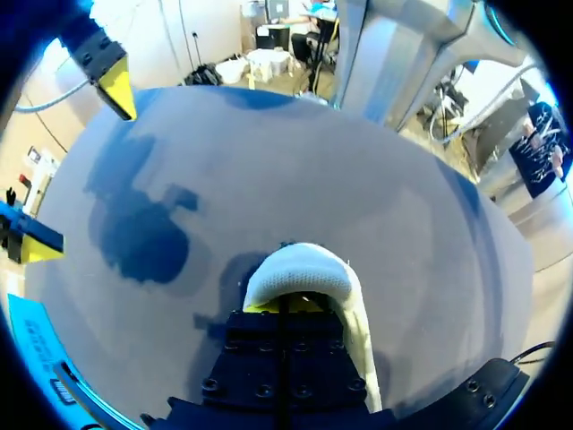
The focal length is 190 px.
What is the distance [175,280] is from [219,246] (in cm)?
6.3

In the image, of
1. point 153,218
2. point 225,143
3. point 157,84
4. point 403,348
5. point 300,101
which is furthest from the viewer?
point 157,84

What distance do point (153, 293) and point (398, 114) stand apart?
77.0 centimetres

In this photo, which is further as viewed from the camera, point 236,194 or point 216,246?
point 236,194

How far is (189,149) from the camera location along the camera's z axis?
9.35 inches

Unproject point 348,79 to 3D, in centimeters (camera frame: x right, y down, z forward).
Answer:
(21.4, -47.0, 48.2)

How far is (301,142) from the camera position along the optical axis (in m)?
0.245

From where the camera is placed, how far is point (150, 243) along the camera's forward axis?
0.601 ft

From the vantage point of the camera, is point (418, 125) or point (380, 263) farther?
point (418, 125)

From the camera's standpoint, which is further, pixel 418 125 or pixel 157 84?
pixel 418 125

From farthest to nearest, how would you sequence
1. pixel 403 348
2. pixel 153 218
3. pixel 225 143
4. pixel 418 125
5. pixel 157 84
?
pixel 418 125
pixel 157 84
pixel 225 143
pixel 153 218
pixel 403 348

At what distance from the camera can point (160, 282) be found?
0.167m

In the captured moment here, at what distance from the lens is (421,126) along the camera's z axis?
150.1 centimetres

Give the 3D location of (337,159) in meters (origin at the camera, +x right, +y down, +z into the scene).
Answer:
(0.069, -0.079, 0.237)

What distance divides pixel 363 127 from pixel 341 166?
106mm

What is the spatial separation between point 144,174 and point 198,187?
108 millimetres

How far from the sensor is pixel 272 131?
0.828ft

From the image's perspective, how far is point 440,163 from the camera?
256 millimetres

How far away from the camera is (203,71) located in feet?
4.688

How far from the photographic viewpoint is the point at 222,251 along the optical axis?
185 mm

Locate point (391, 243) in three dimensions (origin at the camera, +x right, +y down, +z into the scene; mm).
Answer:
(125, 28, 196)

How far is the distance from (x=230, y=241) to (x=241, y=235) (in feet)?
0.043

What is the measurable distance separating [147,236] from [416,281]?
0.330m
